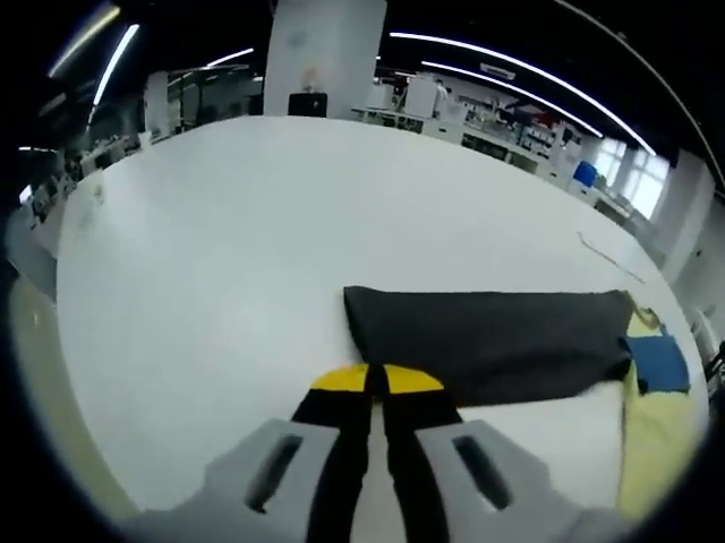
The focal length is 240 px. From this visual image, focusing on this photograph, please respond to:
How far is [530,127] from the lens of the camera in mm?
4180

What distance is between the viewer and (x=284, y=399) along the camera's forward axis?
0.118 metres

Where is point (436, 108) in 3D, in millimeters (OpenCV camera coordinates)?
(620, -1578, 1901)

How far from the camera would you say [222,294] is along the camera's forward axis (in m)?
0.166

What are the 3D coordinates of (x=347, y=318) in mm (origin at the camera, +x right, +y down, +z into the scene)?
(-19, 36, 170)

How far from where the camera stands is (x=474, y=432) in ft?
0.183

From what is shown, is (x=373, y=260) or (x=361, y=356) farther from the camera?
(x=373, y=260)

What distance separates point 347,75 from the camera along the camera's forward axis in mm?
2029

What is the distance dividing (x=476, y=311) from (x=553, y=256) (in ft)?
0.753

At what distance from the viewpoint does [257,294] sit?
17.4cm

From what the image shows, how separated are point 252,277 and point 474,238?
25.9 centimetres

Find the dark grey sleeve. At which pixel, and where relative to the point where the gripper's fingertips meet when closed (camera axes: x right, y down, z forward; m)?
(487,339), offset (0.090, 0.004, 0.039)

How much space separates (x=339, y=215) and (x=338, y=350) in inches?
7.01

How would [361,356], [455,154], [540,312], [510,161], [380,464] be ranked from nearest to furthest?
[380,464] < [361,356] < [540,312] < [455,154] < [510,161]

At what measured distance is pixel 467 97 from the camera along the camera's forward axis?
439.3 centimetres

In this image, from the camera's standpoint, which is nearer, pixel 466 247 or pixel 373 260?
pixel 373 260

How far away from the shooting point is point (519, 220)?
37.3 centimetres

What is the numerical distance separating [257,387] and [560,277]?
14.01 inches
